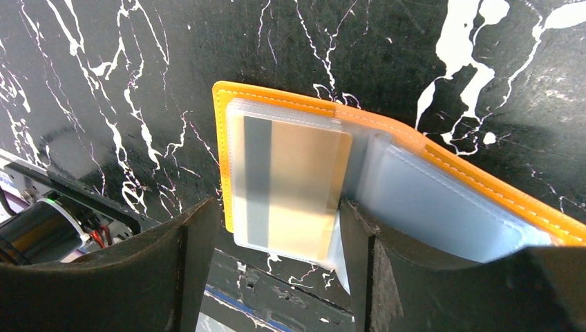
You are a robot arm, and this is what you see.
Q1. Tell me whether the card holder near (304, 144) is left or right of the end effector. Tell me briefly.
A1. From what I can see, right.

Q2. Say the depth of the card holder near (304, 144). (Unit: millimetres) Tell me briefly.
A2. 132 mm from the camera.

